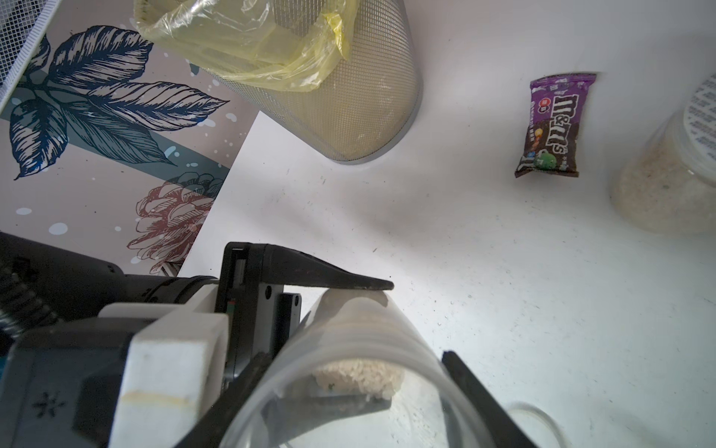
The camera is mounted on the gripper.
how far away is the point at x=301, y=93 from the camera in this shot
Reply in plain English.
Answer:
The point at x=301, y=93 appears at a camera distance of 0.264 meters.
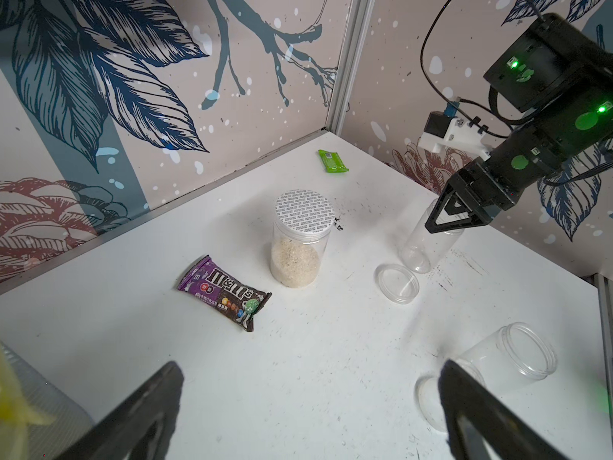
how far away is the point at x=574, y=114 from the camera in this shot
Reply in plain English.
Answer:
The point at x=574, y=114 appears at a camera distance of 0.247 meters.
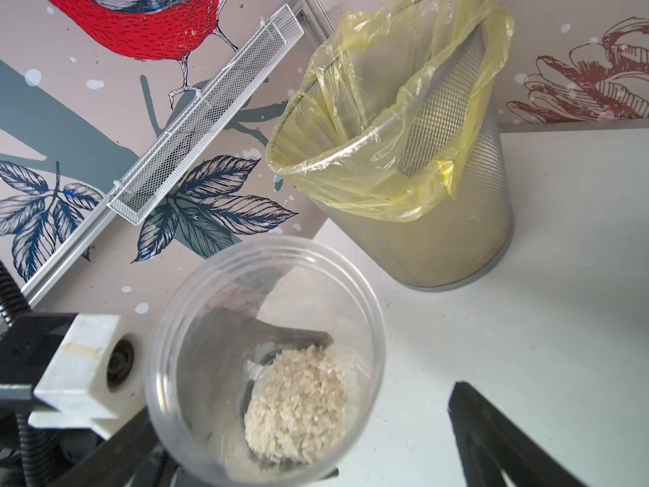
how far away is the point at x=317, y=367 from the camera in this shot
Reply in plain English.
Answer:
The point at x=317, y=367 appears at a camera distance of 0.157 meters.
